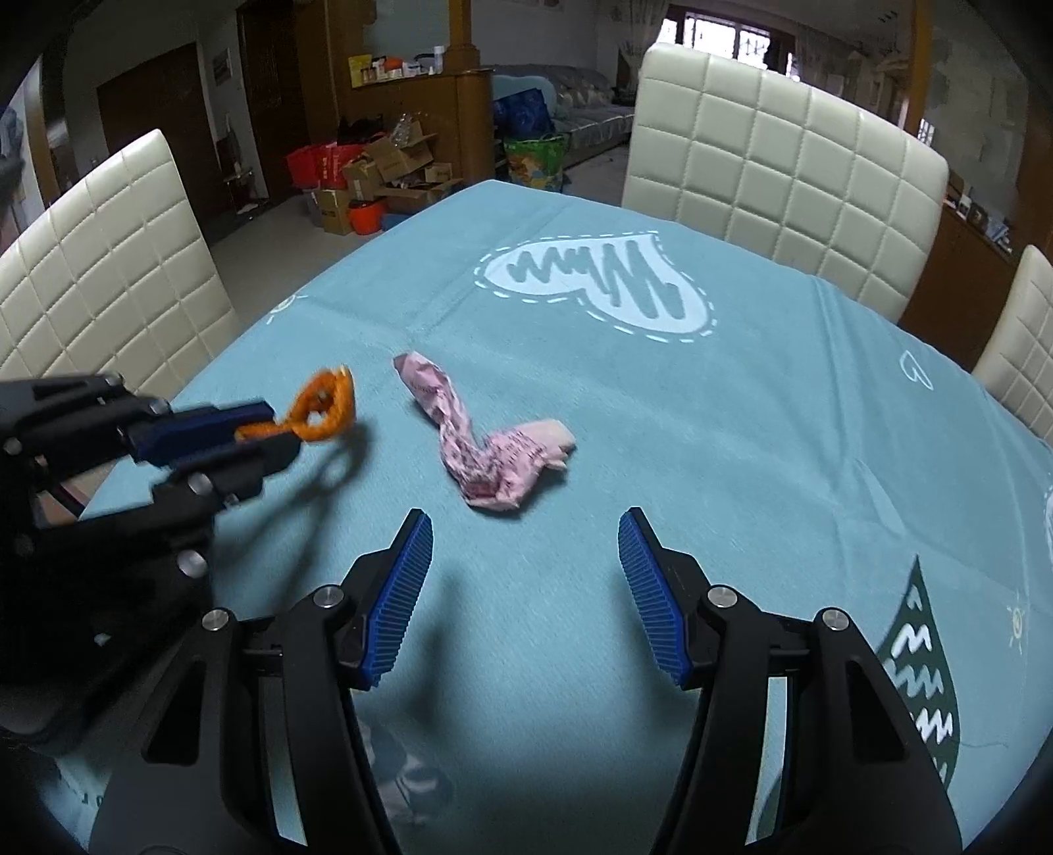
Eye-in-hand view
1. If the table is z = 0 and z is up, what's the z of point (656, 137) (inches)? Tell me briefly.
It's 2.5 inches up.
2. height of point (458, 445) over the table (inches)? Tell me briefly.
Its height is 0.8 inches.
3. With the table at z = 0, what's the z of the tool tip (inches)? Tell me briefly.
I'd estimate 0.9 inches.
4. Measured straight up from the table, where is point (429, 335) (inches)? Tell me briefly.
It's 0.0 inches up.
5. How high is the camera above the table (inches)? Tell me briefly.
The camera is at 5.8 inches.
